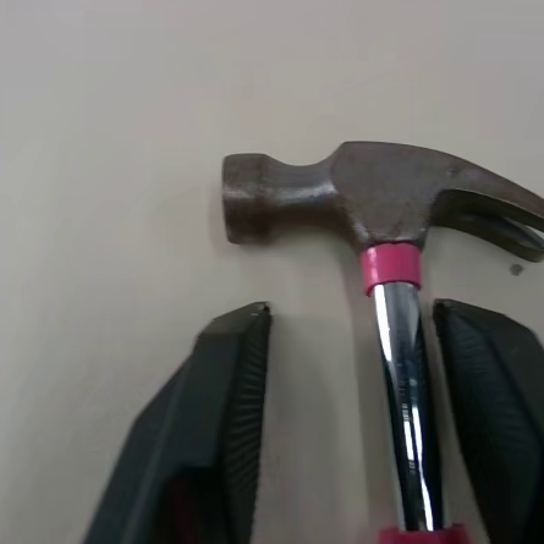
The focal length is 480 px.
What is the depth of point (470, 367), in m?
0.08
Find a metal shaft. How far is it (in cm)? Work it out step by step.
Position in the image: (396, 301)
Edge pixels: (393, 282), (425, 529)
Size in the image = √((425 − 393)² + (529 − 282)²) = 249 px
Real size ≈ 4.3 cm
Depth = focal length × real size ÷ size in the image = 480 × 4.3 ÷ 249 = 8.3 cm
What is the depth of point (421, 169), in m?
0.10
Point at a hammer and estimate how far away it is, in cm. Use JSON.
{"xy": [377, 193], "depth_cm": 9.6}
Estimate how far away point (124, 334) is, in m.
0.10
